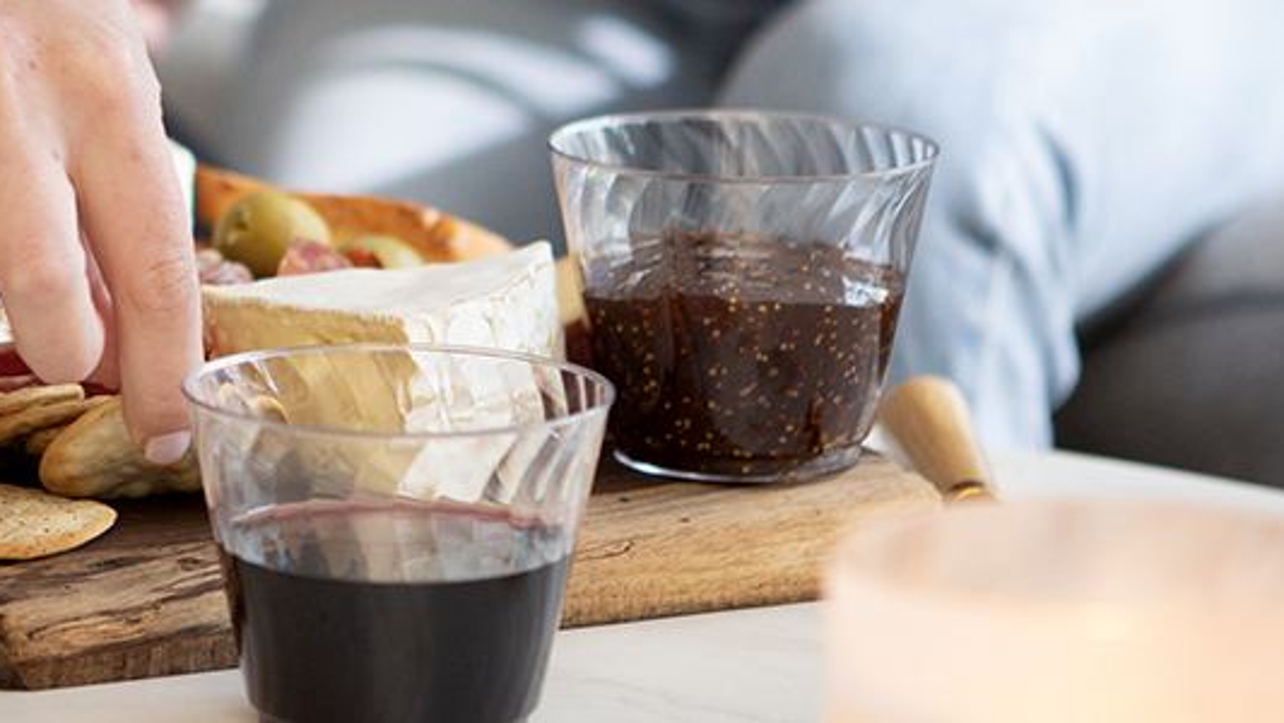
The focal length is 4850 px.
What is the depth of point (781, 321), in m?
1.224
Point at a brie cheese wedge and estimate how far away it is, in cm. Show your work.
Location: (401, 384)
Opposite edges: (215, 353), (560, 355)
Apparent size = √((560 − 215)² + (355 − 353)²) = 345 px
Physical size ≈ 8.3 cm
Distance = focal length × physical size / apparent size = 4850 × 8.3 / 345 = 116.7 cm
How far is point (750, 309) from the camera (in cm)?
122.3
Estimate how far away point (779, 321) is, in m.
1.224
